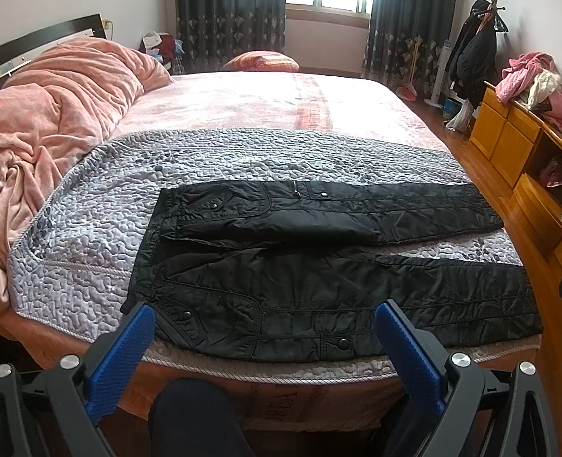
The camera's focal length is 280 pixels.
camera range to the grey quilted bedspread at x=95, y=206 - 60.4 cm.
range the grey quilted bedspread at x=95, y=206 to point x=117, y=74 - 79.8 cm.
deeper object, point x=92, y=155 vs point x=376, y=0 - Point x=376, y=0.
deeper of point x=217, y=49 and point x=81, y=57 - Point x=217, y=49.
point x=81, y=57 to point x=376, y=0 dist - 314.6 cm.
more remote of point x=167, y=332 and point x=117, y=74 - Point x=117, y=74.
